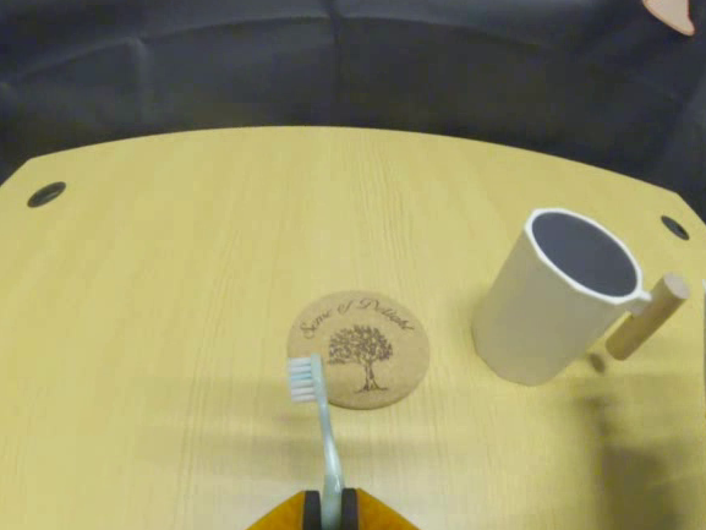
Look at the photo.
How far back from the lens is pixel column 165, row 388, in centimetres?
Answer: Depth: 21.7 cm.
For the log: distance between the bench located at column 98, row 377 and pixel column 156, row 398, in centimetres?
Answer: Approximately 5.0 cm.
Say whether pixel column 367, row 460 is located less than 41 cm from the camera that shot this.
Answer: Yes.
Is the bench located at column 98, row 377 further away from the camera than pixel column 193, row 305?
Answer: No.
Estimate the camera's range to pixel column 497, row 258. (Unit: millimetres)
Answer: I'd estimate 344 mm.
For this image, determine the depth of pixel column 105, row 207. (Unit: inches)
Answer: Roughly 14.5 in.
